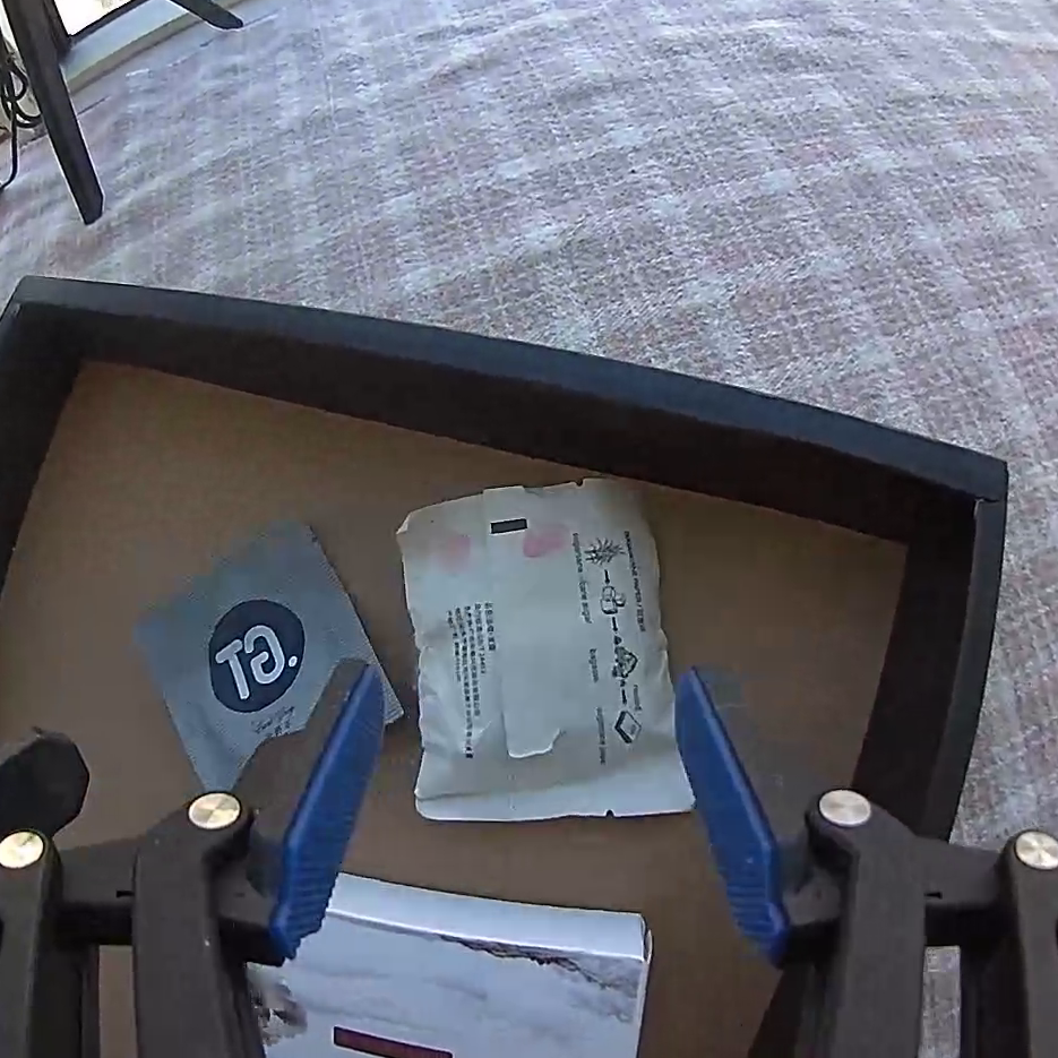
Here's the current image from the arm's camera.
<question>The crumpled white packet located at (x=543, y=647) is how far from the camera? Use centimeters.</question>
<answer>Roughly 16.4 cm.</answer>
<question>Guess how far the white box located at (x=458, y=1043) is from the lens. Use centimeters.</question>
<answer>Roughly 12.3 cm.</answer>
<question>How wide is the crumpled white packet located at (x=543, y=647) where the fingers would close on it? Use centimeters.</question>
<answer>Roughly 6.4 cm.</answer>
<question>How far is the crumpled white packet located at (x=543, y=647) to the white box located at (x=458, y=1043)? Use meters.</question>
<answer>Roughly 0.100 m.</answer>
